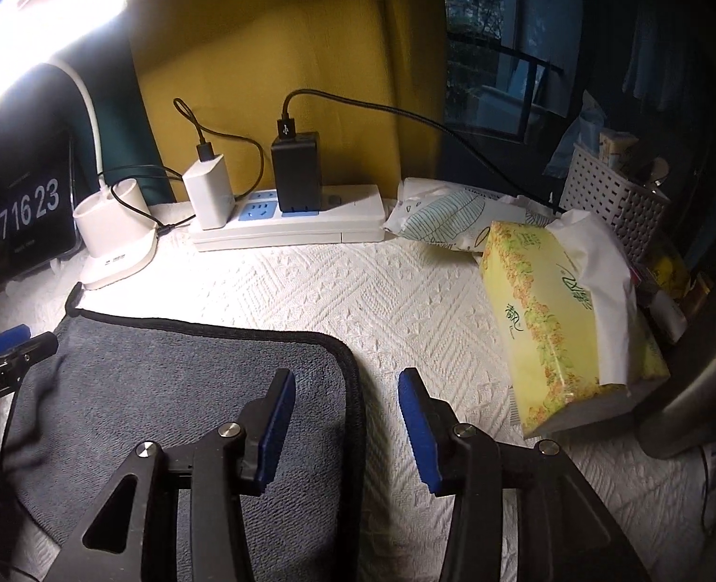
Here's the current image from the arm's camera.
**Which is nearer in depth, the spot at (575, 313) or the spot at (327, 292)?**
spot at (575, 313)

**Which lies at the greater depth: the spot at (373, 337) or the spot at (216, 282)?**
spot at (216, 282)

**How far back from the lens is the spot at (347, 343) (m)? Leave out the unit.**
0.187

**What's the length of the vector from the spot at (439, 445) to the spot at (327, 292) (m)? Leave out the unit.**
0.160

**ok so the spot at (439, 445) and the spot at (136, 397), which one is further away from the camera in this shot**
spot at (136, 397)

